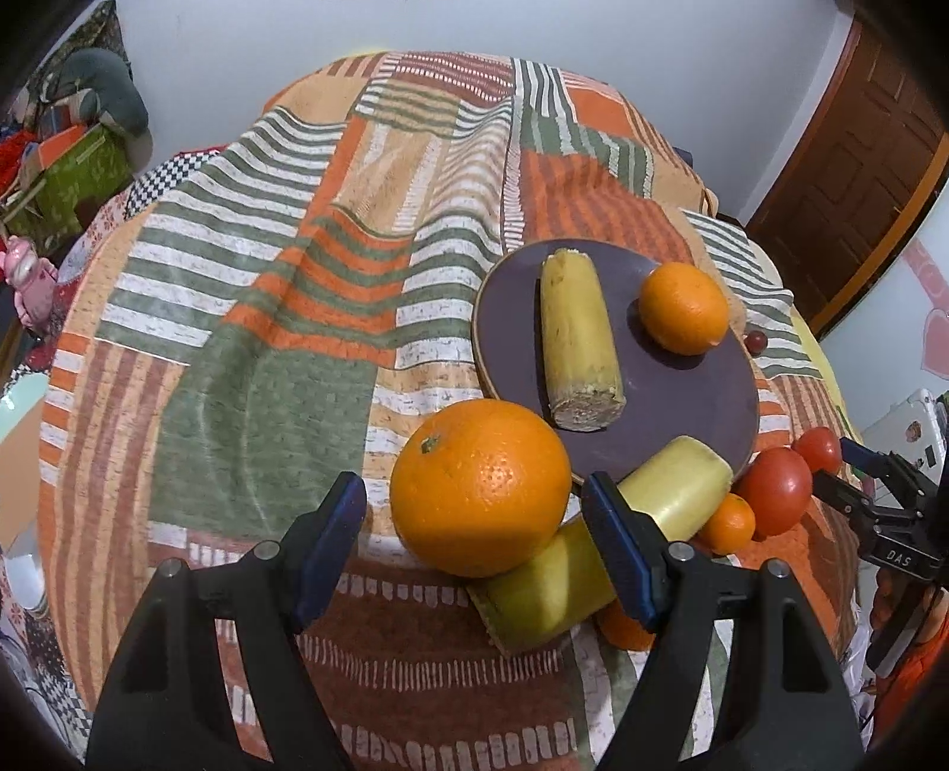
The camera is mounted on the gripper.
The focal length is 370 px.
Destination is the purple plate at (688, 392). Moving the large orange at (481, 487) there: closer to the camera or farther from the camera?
farther
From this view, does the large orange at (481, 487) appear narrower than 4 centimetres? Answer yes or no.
no
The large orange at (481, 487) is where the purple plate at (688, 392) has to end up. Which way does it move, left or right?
left
